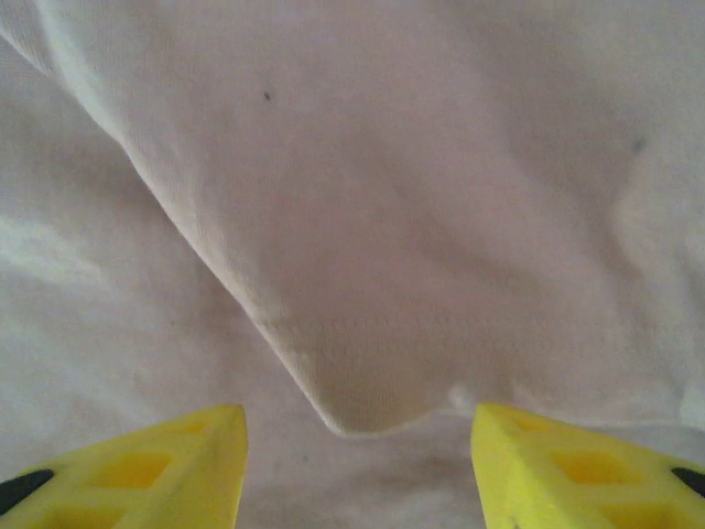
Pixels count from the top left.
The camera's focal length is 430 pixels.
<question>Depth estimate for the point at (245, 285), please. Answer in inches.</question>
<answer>about 4.0 in</answer>
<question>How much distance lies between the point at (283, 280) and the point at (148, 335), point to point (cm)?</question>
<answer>about 5.6 cm</answer>
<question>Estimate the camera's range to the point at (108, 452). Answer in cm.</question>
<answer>about 7.0 cm</answer>
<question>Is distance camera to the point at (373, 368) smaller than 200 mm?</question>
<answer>yes</answer>
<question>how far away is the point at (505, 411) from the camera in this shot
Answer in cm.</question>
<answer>about 8.5 cm</answer>
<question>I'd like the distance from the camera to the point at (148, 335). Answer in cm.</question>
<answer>about 12.9 cm</answer>
